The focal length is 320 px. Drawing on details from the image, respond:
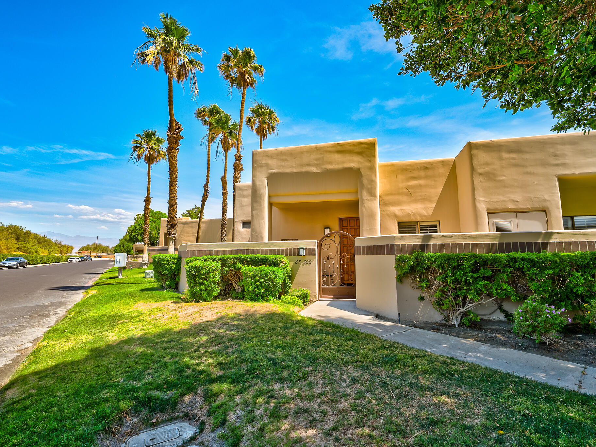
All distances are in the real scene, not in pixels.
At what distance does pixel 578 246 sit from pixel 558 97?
128 inches

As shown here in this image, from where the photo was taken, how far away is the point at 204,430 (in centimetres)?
356

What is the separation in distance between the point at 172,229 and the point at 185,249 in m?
8.32

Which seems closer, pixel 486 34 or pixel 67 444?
pixel 67 444

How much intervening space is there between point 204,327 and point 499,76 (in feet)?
27.0

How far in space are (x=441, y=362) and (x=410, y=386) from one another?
104 cm

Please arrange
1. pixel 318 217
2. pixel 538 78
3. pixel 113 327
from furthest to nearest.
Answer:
pixel 318 217 > pixel 113 327 > pixel 538 78

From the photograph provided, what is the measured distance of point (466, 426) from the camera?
3.07 m

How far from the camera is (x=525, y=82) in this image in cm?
634

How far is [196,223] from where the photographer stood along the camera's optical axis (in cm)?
2870

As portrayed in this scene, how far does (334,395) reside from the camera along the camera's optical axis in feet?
12.4

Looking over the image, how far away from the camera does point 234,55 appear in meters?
22.7

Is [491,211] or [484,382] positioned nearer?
[484,382]

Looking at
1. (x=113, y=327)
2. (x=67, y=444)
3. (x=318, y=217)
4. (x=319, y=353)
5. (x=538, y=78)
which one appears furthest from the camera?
(x=318, y=217)

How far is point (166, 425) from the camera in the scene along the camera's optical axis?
12.1 feet

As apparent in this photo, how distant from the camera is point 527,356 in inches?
198

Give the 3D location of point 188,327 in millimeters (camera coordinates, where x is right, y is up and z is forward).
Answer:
(-2394, -2273, 6914)

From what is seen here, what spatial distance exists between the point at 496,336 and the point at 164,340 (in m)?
6.47

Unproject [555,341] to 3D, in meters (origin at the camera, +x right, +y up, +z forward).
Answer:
(4.64, -2.12, 5.67)

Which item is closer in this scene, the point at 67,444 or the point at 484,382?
the point at 67,444

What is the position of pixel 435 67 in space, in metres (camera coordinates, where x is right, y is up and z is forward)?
(3.29, 3.74, 7.58)

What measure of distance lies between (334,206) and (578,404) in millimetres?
11896

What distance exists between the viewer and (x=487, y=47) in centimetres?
602
